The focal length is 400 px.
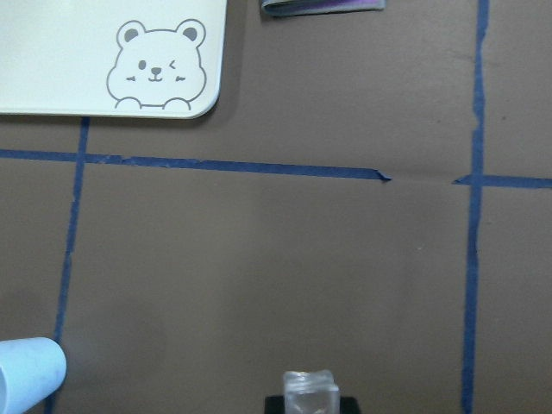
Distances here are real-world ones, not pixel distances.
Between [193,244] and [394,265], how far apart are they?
0.634 ft

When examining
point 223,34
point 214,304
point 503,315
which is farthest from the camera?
point 223,34

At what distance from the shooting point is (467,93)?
0.36m

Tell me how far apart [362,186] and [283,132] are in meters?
0.09

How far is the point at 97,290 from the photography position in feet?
1.35

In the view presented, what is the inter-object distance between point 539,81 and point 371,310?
0.25 meters

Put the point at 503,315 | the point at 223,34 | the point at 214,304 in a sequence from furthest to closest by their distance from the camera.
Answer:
the point at 223,34, the point at 214,304, the point at 503,315

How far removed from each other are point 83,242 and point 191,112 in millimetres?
178

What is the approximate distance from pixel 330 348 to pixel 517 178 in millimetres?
224

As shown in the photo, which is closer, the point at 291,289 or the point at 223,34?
the point at 291,289

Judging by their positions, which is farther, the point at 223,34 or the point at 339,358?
the point at 223,34

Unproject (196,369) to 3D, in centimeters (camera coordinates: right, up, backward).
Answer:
(-7.8, -15.8, -38.4)

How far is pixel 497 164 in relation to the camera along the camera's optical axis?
35.3 cm

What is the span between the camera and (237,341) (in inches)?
14.94

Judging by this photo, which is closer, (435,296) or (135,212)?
(435,296)

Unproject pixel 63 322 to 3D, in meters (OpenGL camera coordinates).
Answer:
(-0.222, -0.121, -0.414)

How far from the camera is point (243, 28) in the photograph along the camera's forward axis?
0.41 metres

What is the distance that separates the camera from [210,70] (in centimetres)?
41.1

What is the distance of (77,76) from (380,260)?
0.38 metres

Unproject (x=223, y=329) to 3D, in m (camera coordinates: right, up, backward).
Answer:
(-0.051, -0.118, -0.383)

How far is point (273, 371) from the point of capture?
37.1 centimetres

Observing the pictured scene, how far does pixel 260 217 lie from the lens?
1.270 feet

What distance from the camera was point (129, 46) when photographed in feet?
1.42
